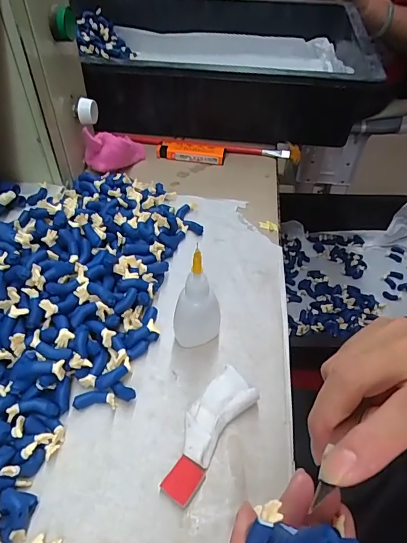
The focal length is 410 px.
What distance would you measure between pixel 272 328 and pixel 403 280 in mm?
454

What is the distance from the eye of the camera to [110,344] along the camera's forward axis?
0.286 metres

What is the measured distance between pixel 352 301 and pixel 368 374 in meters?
0.482

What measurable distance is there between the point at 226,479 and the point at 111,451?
2.83 inches

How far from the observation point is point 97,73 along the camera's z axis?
0.459 m

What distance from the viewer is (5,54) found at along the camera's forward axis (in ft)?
1.073

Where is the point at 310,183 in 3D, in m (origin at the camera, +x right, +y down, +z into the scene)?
(0.317, -0.261, 1.205)

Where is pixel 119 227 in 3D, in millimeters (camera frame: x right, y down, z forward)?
(-73, -38, 352)

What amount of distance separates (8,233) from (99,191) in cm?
9.7

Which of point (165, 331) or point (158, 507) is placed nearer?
point (158, 507)

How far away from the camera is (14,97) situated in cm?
35.3

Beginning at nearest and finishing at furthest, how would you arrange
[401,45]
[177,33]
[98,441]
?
1. [98,441]
2. [177,33]
3. [401,45]

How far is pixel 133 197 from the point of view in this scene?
0.370 m

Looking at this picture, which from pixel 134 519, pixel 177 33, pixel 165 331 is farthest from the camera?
pixel 177 33

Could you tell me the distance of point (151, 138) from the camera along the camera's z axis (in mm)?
506

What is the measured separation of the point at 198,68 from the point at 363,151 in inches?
31.99

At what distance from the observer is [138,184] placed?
418 millimetres

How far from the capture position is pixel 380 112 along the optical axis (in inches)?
40.39

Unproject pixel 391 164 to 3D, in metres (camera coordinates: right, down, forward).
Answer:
(0.542, -0.308, 1.172)

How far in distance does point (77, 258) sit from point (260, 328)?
15.2 centimetres

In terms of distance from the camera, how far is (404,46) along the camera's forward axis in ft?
2.713

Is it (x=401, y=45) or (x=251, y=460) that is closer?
(x=251, y=460)

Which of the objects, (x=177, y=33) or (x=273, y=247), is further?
(x=177, y=33)
